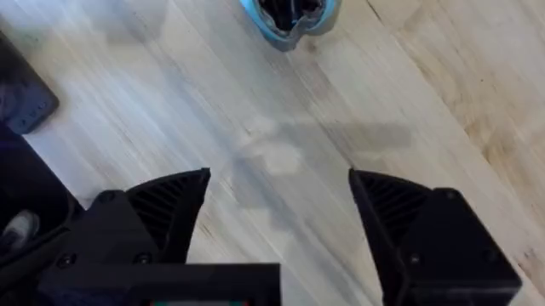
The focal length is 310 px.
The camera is 39.2 cm above the table.
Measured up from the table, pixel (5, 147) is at 0.0 cm.
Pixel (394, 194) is 28.0 cm above the table.
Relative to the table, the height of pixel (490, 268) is 31.4 cm.
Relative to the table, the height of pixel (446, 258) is 31.1 cm.
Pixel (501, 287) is 31.8 cm above the table.
